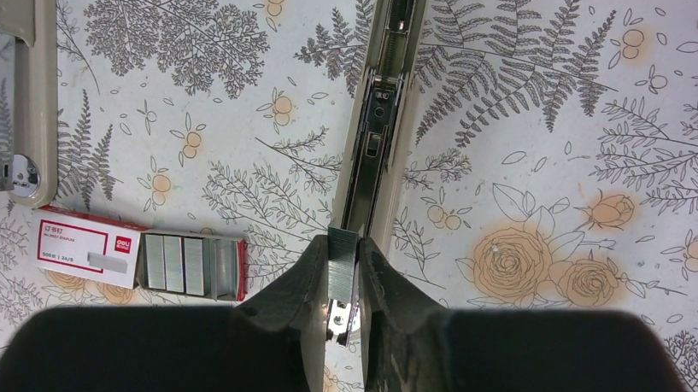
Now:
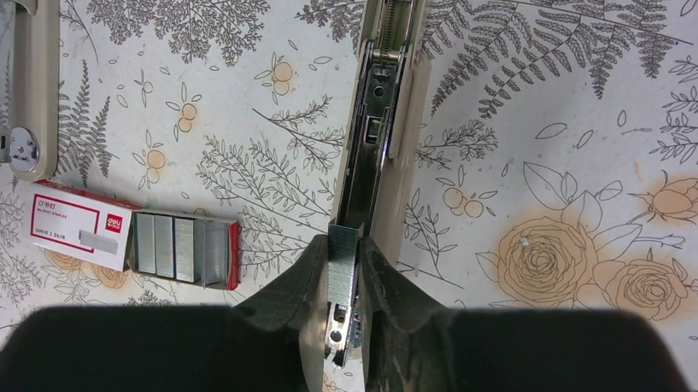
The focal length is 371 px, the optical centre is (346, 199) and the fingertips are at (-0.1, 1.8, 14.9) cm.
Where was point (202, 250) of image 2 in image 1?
[211, 266]
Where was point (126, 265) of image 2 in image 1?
[135, 283]
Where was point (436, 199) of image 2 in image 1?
[421, 215]
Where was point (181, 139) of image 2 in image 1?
[186, 165]
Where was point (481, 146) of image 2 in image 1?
[458, 170]
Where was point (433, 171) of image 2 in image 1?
[418, 191]
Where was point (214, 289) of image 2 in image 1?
[223, 301]
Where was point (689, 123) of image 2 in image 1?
[616, 152]
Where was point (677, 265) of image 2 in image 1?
[610, 262]
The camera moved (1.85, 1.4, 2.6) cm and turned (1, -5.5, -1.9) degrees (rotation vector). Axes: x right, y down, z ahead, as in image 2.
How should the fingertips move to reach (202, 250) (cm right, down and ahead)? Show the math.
In image 1: (211, 266)
Lens distortion: small
With the camera's turn undone = (211, 266) rotated by (-1, 5.5, 1.9) degrees = (248, 267)
Shift in x = 248 − 202 = 46 px
Pixels from centre = 248 − 346 = -98 px
Depth = (focal length × move right − pixels from centre × move ahead) ÷ shift = (371 × 1.85 − (-98) × 2.6) ÷ 46 = (686.35 − (-254.8)) ÷ 46 = 941.15 ÷ 46 = 20.5 cm
Right of the camera = (x − centre x) × depth ÷ focal length = (202 − 346) × 20.5 ÷ 371 = -8.0 cm
Down from the camera = (y − centre y) × depth ÷ focal length = (250 − 199) × 20.5 ÷ 371 = 2.8 cm
Offset = (right, down, depth) − fingertips = (-8.0, 2.8, 20.5) − (-0.1, 1.8, 14.9) = (-7.9, 1.0, 5.6) cm
Between the fingers? no
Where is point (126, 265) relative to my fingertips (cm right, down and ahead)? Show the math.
In image 1: (135, 283)
Lens distortion: small
With the camera's turn undone = (135, 283) rotated by (-1, 5.5, 1.9) degrees = (177, 279)
Shift in x = 177 − 126 = 51 px
Pixels from centre = 177 − 346 = -169 px
Depth = (focal length × move right − pixels from centre × move ahead) ÷ shift = (371 × 1.85 − (-169) × 2.6) ÷ 51 = (686.35 − (-439.4)) ÷ 51 = 1125.75 ÷ 51 = 22.1 cm
Right of the camera ≈ -13.3 cm
Down from the camera ≈ 3.9 cm
Offset = (right, down, depth) − fingertips = (-13.3, 3.9, 22.1) − (-0.1, 1.8, 14.9) = (-13.2, 2.1, 7.2) cm
Between the fingers? no
